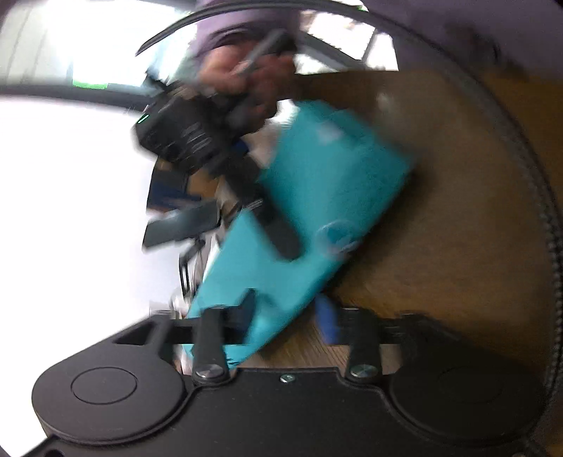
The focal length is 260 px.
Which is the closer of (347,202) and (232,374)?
(232,374)

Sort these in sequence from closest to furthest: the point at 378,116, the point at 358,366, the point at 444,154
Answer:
the point at 358,366 < the point at 444,154 < the point at 378,116

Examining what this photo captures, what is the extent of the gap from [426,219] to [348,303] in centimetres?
6.6

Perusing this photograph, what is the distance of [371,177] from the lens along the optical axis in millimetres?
117

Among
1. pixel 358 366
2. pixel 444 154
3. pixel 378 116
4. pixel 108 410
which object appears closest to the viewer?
pixel 108 410

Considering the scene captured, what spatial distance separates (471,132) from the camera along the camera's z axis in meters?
0.09

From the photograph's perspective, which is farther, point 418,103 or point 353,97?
point 353,97

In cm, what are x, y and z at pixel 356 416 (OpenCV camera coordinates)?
(1.4, 3.8, 4.4)

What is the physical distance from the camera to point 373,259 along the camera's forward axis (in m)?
0.14

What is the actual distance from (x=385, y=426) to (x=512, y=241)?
81 mm

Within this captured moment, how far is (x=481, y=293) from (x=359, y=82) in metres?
0.16

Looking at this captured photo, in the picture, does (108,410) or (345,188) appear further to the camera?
(345,188)

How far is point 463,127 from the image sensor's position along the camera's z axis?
0.09 m

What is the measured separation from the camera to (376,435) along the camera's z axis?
0.126 ft

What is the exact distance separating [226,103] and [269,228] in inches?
3.49

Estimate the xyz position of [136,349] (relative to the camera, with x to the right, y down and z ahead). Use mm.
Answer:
(-46, 34, 64)

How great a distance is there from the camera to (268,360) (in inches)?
8.49

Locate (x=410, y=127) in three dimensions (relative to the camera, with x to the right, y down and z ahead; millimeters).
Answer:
(66, -60, 124)

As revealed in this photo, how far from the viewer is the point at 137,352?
63 millimetres

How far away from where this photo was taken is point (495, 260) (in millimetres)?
78

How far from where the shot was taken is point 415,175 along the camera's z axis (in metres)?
0.12

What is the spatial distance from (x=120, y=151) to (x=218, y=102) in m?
1.11

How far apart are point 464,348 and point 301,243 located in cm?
10.4
